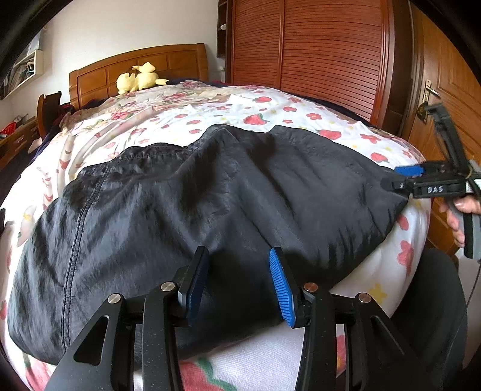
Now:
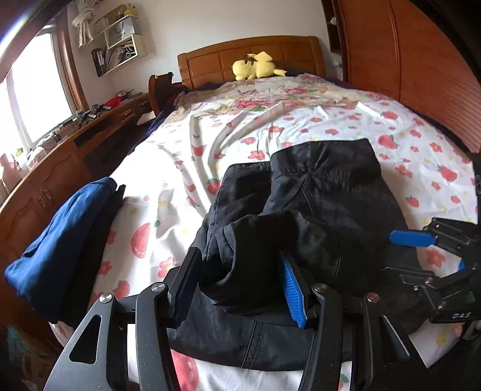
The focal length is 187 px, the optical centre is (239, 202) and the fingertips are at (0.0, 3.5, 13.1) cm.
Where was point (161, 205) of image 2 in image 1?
[25, 218]
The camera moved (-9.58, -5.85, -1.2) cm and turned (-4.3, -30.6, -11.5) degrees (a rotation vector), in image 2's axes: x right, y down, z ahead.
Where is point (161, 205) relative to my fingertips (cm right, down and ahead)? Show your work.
Match in image 1: (25, 218)
Lens distortion: too large to triangulate
Estimated depth ≈ 32.5 cm
Right of the camera ≈ -14.6 cm
Down from the camera ≈ 0.5 cm
Offset = (right, down, depth) - fingertips = (-14.6, 0.5, 32.5) - (0.0, 3.5, 13.1) = (-14.6, -3.0, 19.4) cm
Is that point where the fingertips would close? no
